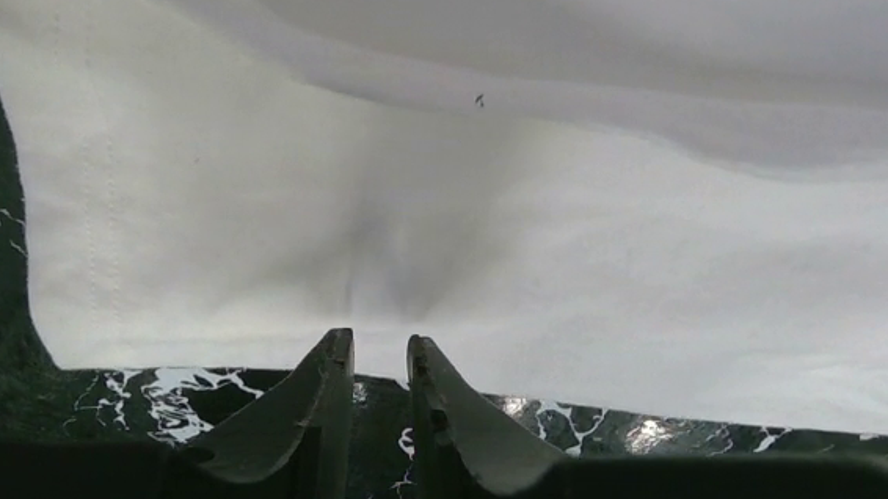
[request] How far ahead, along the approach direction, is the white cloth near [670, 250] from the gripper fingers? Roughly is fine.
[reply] 15mm
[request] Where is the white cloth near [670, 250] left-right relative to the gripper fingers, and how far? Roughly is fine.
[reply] right: 68mm
